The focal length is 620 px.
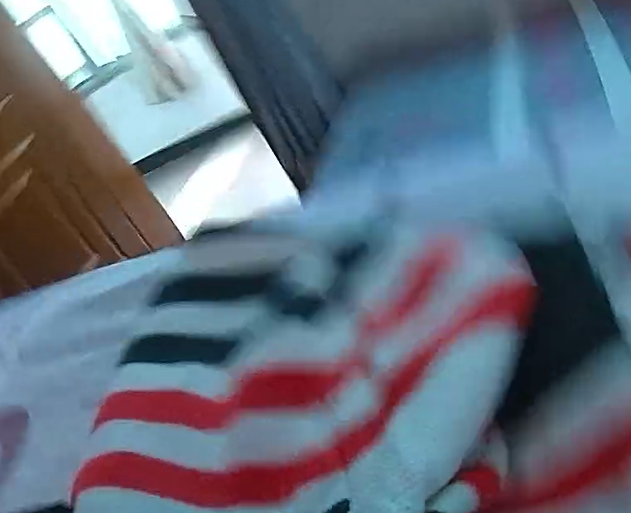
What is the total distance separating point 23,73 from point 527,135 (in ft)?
6.47

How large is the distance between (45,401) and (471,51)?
52.46 inches

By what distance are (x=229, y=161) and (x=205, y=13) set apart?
5.163 ft

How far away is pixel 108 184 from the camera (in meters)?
2.42

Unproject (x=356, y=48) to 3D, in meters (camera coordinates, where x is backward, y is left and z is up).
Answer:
(-1.774, -0.111, 0.627)

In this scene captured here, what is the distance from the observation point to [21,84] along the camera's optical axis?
2132 millimetres

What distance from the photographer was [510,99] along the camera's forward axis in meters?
1.12

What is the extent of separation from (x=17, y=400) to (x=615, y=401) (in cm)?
41.3

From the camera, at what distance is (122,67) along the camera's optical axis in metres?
3.75

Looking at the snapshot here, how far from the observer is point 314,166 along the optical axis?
1.89m

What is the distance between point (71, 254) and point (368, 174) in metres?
1.50

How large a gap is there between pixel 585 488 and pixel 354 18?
1737mm

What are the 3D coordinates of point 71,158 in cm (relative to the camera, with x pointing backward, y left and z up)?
(-229.0, 95.5, 41.7)

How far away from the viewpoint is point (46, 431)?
0.37 m

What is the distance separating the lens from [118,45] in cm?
366.9

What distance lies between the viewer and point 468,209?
13.02 inches

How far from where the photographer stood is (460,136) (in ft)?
3.50

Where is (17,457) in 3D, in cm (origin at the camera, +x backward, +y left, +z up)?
(-36.2, 20.2, -12.4)
